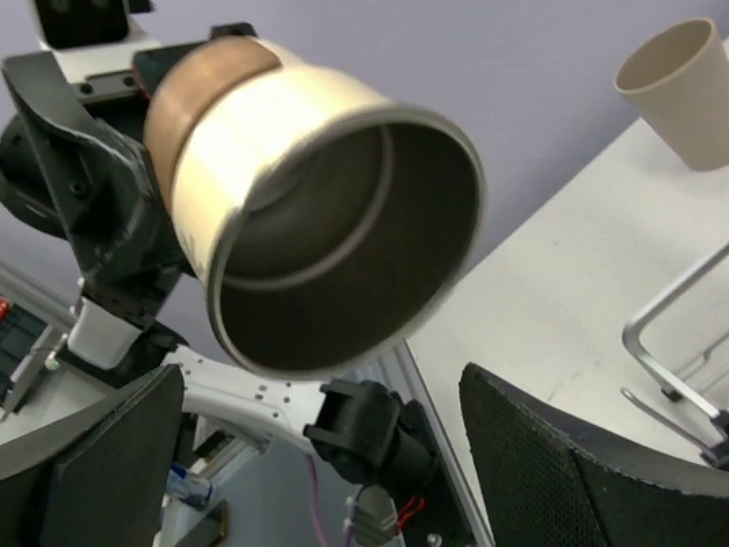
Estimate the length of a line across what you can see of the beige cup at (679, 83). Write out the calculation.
Actual size ≈ 14.2 cm
Edges: (656, 36), (721, 166)
Size in the image = √((721 − 656)² + (166 − 36)²) = 145 px
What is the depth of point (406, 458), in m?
0.529
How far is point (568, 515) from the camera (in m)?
0.081
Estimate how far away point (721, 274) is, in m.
0.458
